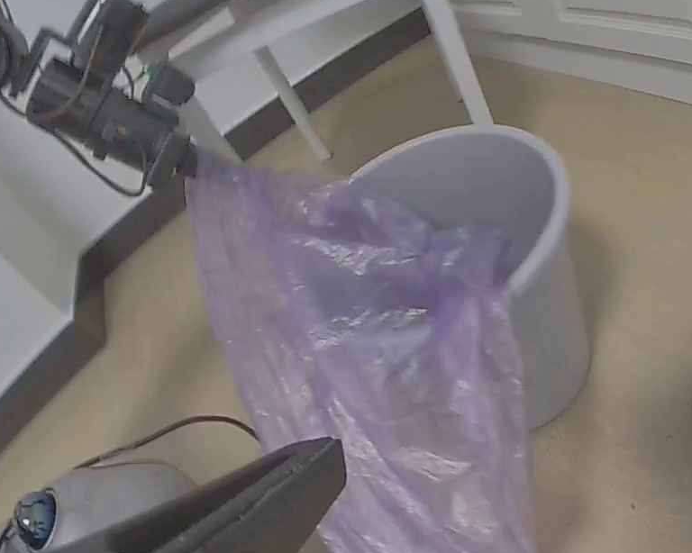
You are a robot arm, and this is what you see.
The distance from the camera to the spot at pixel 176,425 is 0.745 m.
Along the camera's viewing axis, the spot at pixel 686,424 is 0.344 m out.
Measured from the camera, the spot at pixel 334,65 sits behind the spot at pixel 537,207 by 0.871 m.
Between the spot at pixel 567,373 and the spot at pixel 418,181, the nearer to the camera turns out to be the spot at pixel 567,373.
